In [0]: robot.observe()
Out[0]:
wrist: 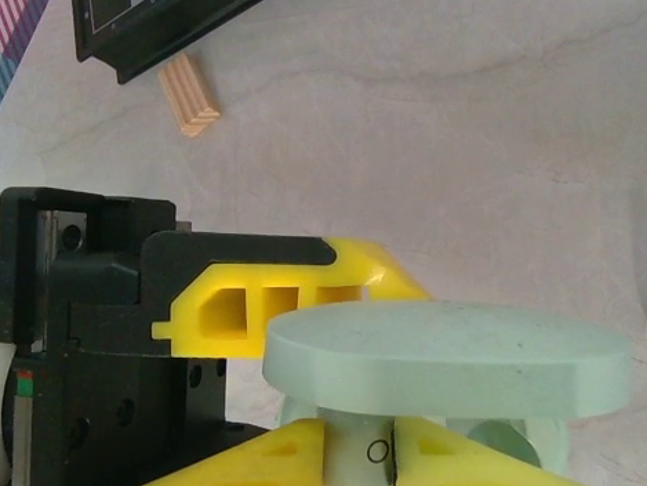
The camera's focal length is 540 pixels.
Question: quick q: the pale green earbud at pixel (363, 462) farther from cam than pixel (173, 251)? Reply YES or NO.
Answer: NO

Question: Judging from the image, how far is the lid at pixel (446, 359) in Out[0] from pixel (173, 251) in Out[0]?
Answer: 0.062 metres

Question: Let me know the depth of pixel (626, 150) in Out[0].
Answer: 0.267 metres

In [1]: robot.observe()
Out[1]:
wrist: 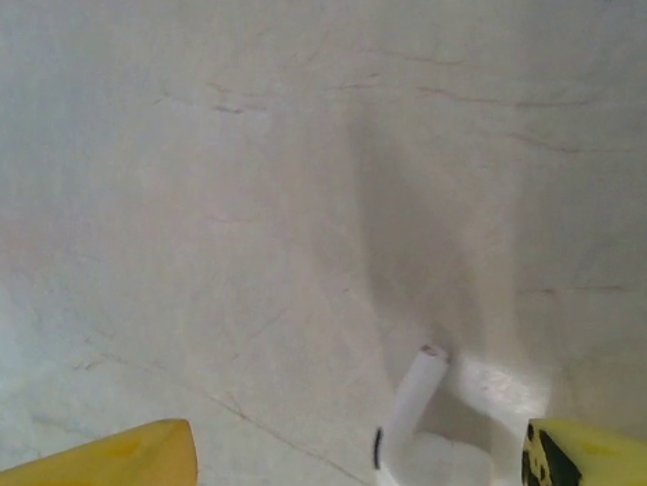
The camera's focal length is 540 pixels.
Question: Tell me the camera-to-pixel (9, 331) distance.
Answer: 0.233 metres

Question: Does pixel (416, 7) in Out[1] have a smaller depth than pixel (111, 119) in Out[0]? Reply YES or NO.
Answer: YES

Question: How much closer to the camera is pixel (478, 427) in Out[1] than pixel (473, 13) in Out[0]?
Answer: 0.219 metres

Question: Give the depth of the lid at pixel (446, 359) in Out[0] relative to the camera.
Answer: 0.069 metres

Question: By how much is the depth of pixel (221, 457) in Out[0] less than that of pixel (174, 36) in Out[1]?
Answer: 0.056 metres

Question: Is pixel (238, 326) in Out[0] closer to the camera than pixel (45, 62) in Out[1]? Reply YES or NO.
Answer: YES

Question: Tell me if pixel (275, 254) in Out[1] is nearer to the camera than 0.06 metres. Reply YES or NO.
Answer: NO

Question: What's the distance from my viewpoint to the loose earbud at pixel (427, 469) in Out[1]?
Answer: 0.098 metres

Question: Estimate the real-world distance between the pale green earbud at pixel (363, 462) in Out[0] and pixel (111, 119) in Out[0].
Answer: 0.437 metres

